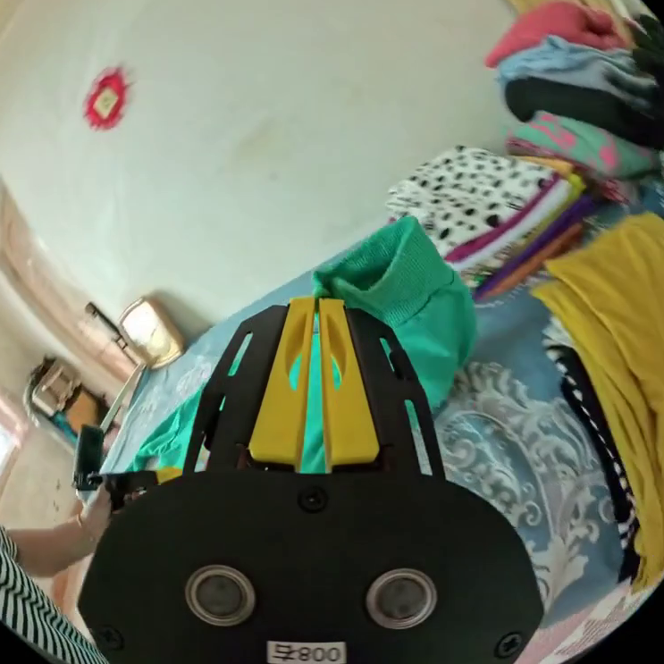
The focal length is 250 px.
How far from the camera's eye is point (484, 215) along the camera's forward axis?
1.395 feet

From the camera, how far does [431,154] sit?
0.822 m

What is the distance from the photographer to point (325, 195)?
3.145 ft

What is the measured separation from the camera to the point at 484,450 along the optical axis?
1.087 feet

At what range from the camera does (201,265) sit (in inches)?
46.53

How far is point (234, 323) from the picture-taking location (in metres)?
1.254

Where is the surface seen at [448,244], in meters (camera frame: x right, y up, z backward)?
(0.229, 0.165, -0.438)

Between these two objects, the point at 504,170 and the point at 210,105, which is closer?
the point at 504,170

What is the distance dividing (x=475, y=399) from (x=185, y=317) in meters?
1.583

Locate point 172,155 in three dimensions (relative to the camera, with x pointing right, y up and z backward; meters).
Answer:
(-0.723, 0.793, -0.805)

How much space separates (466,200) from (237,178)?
921 mm

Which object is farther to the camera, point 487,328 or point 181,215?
point 181,215

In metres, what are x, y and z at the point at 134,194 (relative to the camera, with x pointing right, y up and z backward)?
(-1.019, 0.688, -0.904)

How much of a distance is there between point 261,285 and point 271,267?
123 millimetres

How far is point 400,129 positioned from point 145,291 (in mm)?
1670

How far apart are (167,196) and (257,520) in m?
1.368

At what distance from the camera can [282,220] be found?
1.032 m

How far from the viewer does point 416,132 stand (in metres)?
0.772

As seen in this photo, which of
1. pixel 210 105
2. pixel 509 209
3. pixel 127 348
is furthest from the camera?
pixel 127 348

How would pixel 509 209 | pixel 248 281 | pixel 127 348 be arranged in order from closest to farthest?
pixel 509 209
pixel 248 281
pixel 127 348

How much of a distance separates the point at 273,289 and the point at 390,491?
1279 millimetres

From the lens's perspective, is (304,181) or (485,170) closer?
(485,170)

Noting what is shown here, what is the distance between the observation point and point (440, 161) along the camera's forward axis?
617mm
